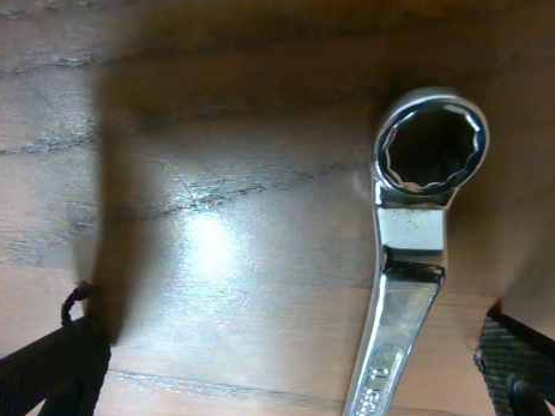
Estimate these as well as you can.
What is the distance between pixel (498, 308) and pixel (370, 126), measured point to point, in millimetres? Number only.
57

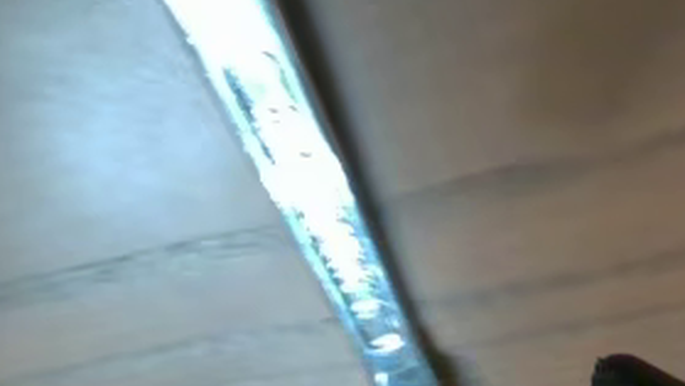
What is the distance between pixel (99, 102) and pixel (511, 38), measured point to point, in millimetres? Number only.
52

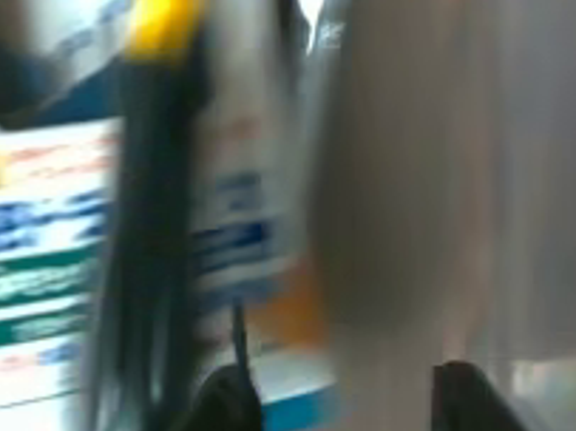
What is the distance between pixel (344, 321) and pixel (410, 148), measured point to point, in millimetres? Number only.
53

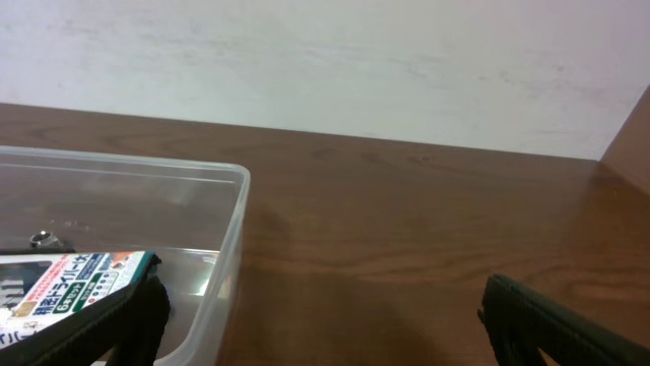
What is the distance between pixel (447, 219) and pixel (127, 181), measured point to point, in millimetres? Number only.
363

